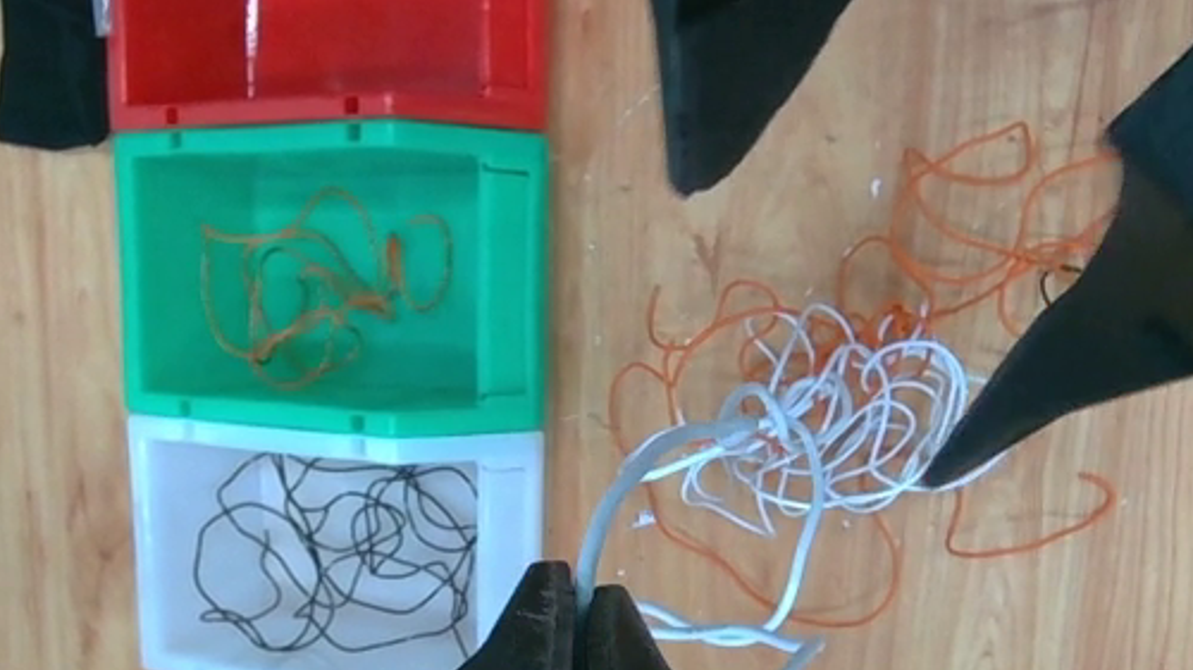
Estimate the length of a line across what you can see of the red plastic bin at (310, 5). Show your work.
True span ~ 18.4 cm
Edges: (113, 5), (547, 5)
Span in pixels = 547 - 113 = 434 px
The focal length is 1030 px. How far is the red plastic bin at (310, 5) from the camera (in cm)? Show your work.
Distance from the camera = focal length * true span / span in pixels = 1030 * 18.4 / 434 = 43.7 cm
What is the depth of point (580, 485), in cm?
46.6
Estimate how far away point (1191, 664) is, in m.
0.382
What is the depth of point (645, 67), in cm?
42.4
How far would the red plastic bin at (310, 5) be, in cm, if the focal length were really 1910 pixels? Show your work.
Distance from the camera = focal length * true span / span in pixels = 1910 * 18.4 / 434 = 81.0 cm
